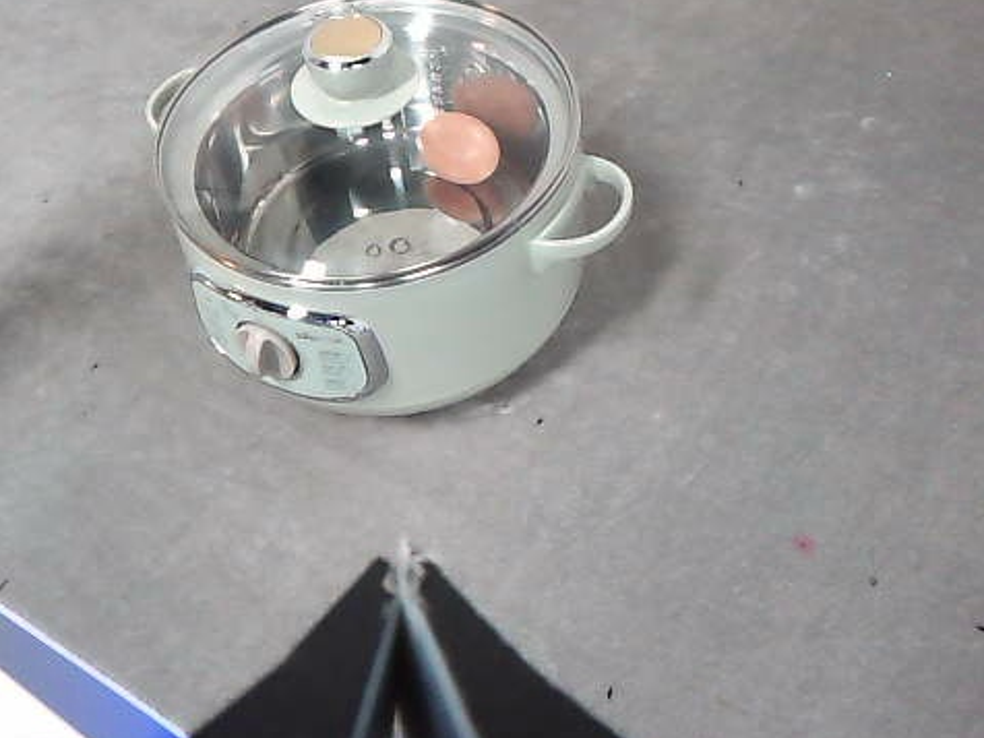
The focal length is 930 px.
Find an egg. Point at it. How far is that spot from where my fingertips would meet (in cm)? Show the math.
Where the fingertips would meet: pixel (410, 578), depth ≈ 13.4 cm
Egg: pixel (462, 147), depth ≈ 59.3 cm
Ahead = object depth − fingertip depth = 59.3 − 13.4 = 45.9 cm
Right of the fingertips ≈ 3.2 cm
Down from the fingertips ≈ -18.5 cm
Total distance = √(ahead² + right² + down²) = √(45.9² + 3.2² + (-18.5)²) = 49.6 cm
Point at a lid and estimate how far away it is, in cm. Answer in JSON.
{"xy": [406, 151], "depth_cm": 61.4}
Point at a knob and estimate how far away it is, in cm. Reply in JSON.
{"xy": [267, 354], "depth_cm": 50.9}
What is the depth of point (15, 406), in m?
0.610
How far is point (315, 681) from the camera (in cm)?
9.2
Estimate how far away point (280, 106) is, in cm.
58.4
